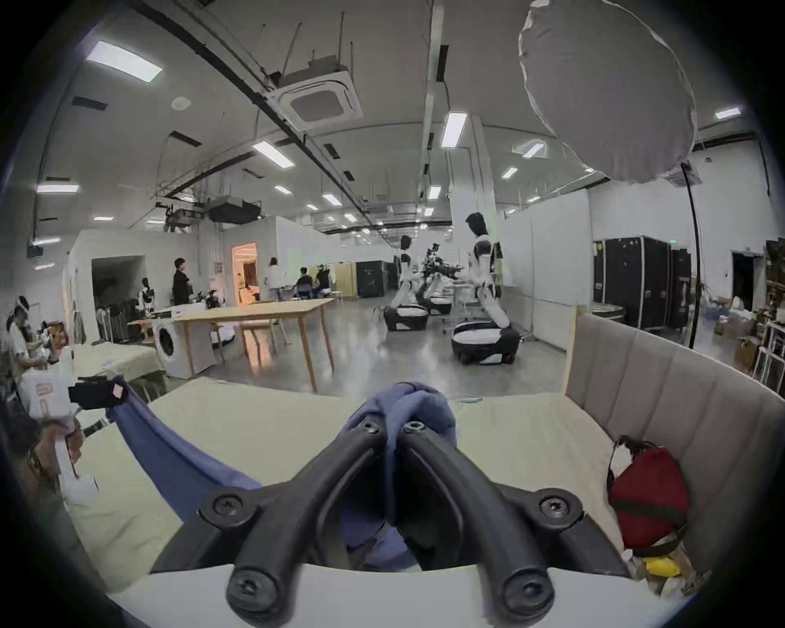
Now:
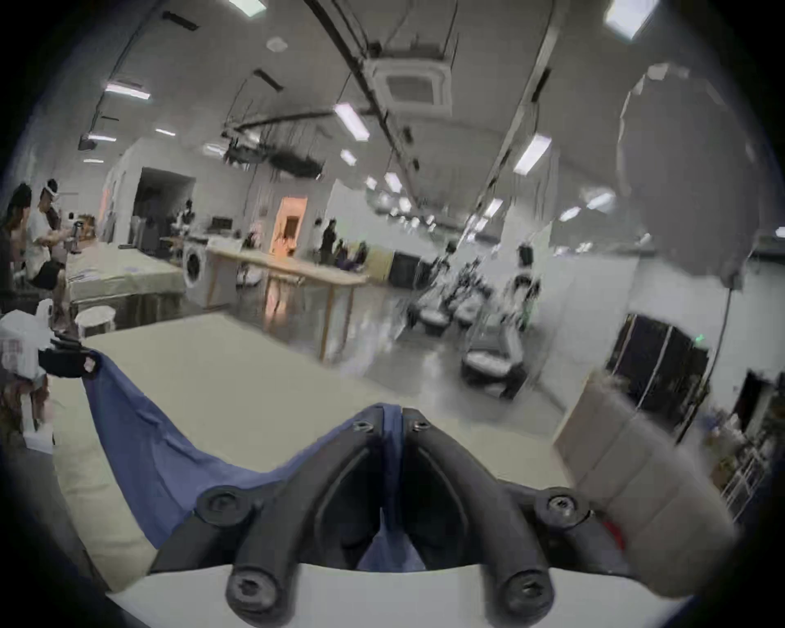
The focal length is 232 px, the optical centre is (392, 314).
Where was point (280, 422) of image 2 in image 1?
[280, 463]
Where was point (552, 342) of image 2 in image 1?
[533, 295]
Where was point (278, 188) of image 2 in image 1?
[225, 240]
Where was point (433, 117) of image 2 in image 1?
[348, 126]
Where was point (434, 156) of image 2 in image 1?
[363, 162]
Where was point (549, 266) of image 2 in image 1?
[504, 226]
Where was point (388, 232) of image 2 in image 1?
[343, 248]
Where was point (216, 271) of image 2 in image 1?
[189, 338]
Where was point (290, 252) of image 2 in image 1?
[256, 297]
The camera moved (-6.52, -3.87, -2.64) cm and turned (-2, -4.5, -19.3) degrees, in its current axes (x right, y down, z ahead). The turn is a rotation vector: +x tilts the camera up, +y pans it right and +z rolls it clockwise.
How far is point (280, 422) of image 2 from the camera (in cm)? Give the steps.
In image 1: (280, 463)
Lens distortion: too large to triangulate
Depth by eye ≈ 61.3 cm
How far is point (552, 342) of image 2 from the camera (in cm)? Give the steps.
In image 1: (533, 295)
Lens distortion: too large to triangulate
Depth by eye ≈ 258.6 cm
